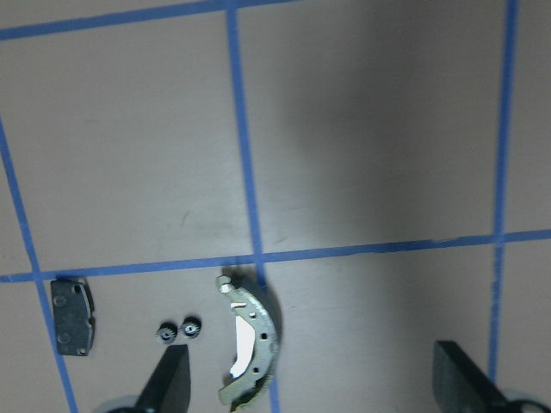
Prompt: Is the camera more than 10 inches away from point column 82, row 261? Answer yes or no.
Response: Yes

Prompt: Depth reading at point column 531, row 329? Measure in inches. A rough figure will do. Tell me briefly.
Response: Around 17 inches.

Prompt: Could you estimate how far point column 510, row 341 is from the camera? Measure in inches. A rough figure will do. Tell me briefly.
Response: About 17 inches from the camera.

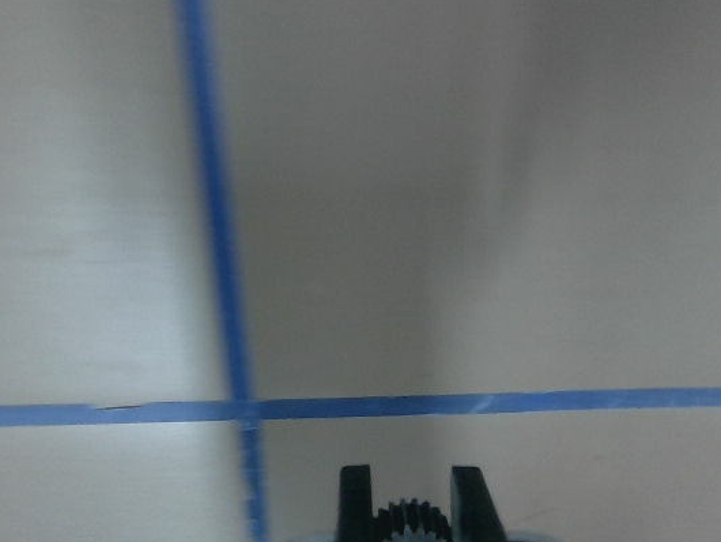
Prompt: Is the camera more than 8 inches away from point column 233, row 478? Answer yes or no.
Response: Yes

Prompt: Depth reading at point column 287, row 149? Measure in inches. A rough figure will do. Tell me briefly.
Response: Around 10 inches.

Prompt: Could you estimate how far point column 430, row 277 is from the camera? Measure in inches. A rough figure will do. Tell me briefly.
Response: About 11 inches from the camera.

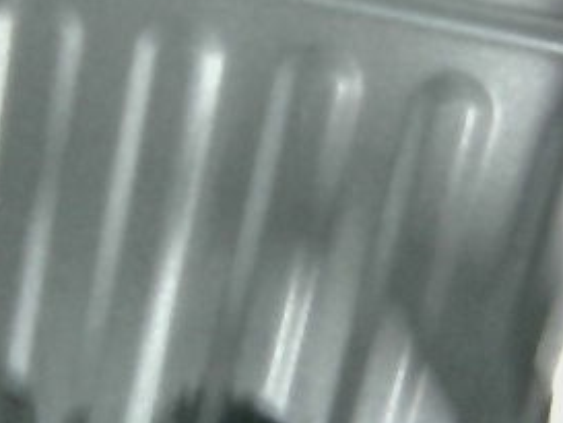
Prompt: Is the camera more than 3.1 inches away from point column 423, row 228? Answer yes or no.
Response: Yes

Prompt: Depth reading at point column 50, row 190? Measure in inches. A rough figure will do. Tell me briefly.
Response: Around 5 inches.

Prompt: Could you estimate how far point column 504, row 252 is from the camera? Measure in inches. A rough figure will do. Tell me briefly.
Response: About 6 inches from the camera.

